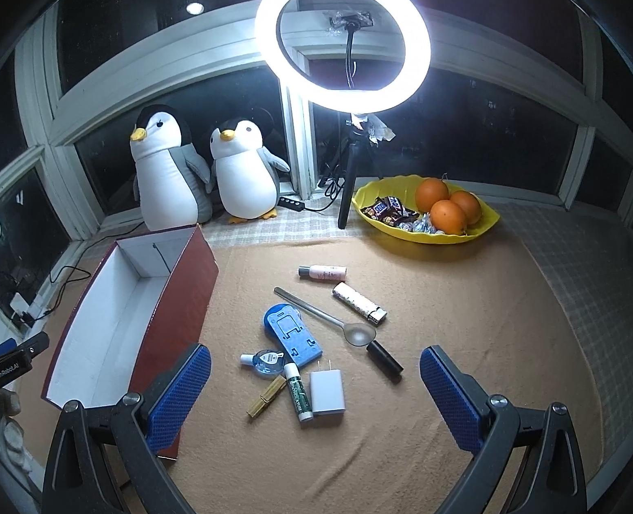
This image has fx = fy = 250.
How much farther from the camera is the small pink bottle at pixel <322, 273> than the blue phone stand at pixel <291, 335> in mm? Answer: Around 74 millimetres, I think.
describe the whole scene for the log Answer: A table by dark windows is covered with a brown sheet, with small items such as a metal spoon, small tubes and a white plug block grouped in the middle. An open box sits on the left, and two penguin plushies, a lit ring light and a yellow bowl of oranges and wrapped candies are at the back. Two gripper arms with blue pads reach in from the bottom.
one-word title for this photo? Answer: Tabletop
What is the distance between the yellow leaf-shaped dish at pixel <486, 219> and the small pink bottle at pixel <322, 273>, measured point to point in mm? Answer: I get 359 millimetres.
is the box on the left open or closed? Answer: open, and empty
